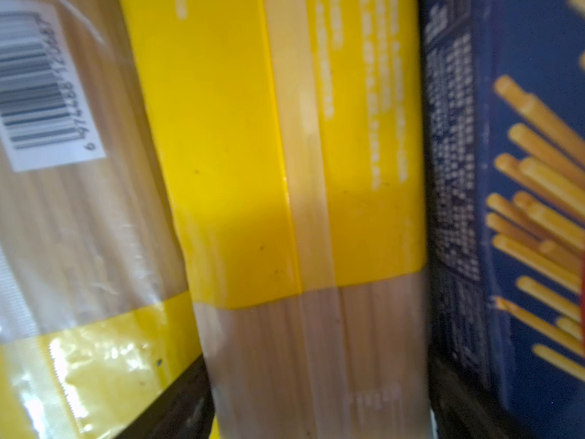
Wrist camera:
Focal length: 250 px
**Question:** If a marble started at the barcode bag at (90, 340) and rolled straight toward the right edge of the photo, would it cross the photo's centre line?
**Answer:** Yes.

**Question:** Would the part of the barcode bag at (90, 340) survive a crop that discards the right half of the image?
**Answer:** Yes.

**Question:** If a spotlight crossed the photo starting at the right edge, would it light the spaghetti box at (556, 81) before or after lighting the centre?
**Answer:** Before.

